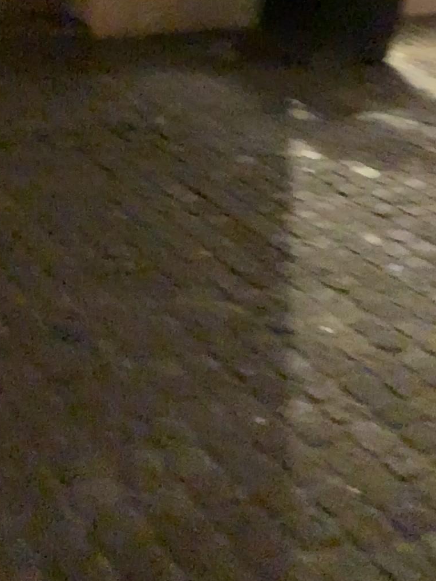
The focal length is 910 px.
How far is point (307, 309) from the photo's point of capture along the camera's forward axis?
2.59m

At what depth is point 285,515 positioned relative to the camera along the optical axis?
184cm

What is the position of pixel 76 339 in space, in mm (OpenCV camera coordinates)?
(-361, 123, 2360)

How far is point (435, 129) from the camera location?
424cm

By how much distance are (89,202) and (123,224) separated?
0.21m

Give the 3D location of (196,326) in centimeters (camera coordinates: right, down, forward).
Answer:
(-6, 10, 246)

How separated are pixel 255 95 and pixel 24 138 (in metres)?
1.32

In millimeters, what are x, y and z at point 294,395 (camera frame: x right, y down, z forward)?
(183, 247, 2211)

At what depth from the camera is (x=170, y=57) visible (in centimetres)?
489

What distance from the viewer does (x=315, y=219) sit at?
3166mm

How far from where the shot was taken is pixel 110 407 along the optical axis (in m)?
2.11

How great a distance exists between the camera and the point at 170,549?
1.75 m

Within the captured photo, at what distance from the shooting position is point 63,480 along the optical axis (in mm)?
1893

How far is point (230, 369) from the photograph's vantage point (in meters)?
2.29
